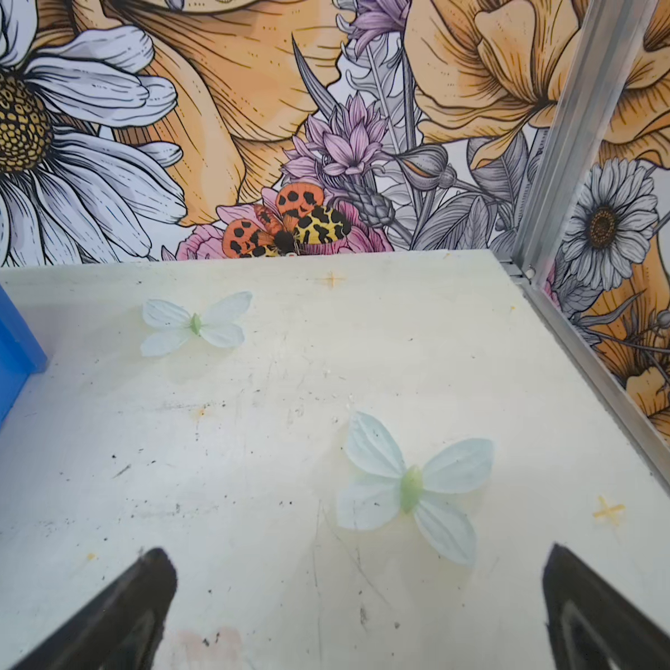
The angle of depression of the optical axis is 40°.
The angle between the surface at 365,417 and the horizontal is 0°.
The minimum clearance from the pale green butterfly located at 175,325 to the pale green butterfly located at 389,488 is 5.2 in.
